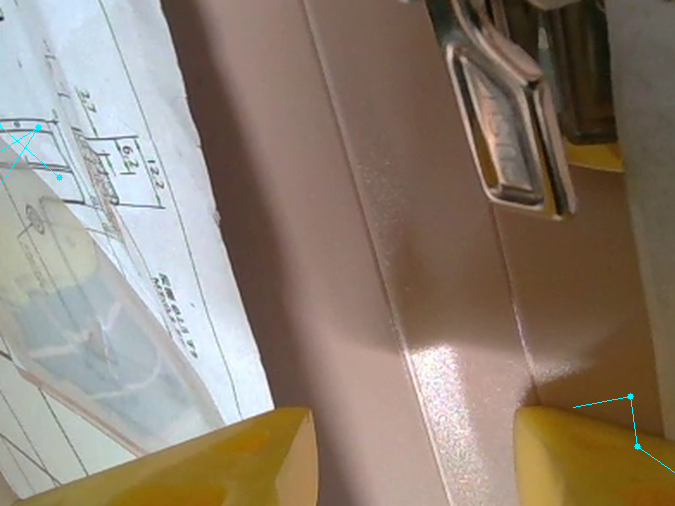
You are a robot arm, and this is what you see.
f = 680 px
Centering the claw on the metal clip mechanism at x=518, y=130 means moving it 1cm right and 5cm up.
